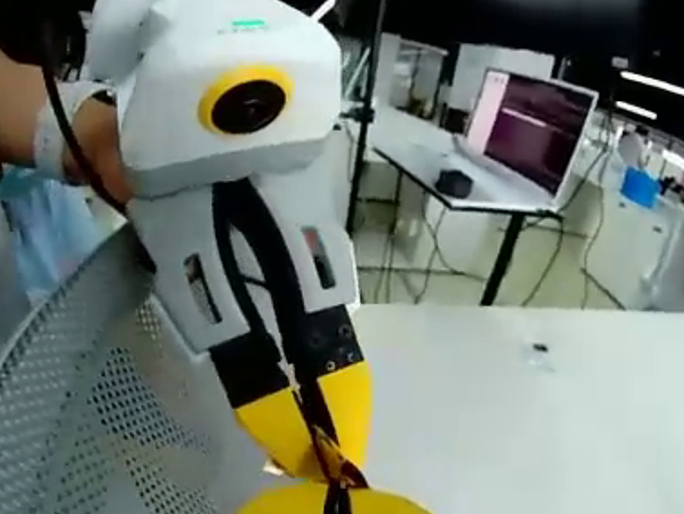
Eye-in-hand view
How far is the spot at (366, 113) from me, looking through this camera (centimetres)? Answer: about 140.4 centimetres
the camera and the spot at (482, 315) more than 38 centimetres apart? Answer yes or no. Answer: yes
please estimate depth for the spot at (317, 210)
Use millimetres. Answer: about 149 millimetres
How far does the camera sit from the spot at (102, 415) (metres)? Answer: about 0.116 metres
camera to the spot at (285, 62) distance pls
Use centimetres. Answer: about 9.2 centimetres
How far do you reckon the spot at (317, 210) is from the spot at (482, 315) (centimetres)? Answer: about 43.3 centimetres
